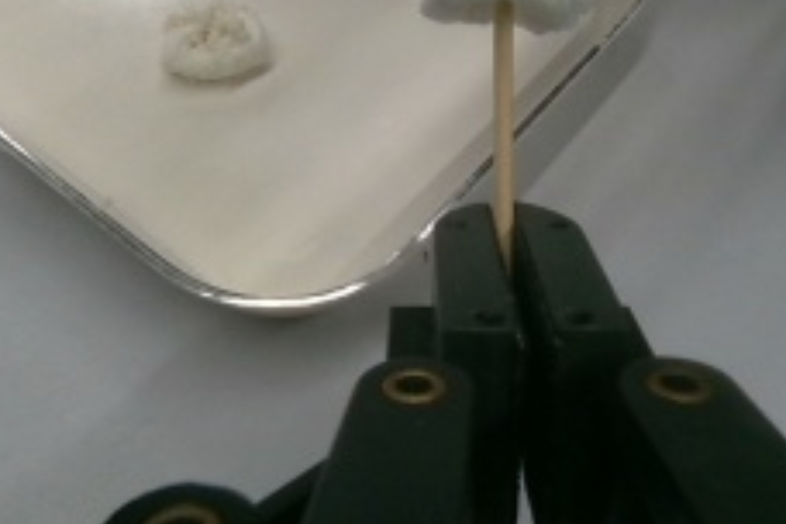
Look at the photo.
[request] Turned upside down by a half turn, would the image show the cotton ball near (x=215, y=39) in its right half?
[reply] Yes.
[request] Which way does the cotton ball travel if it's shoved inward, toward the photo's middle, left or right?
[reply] Right.
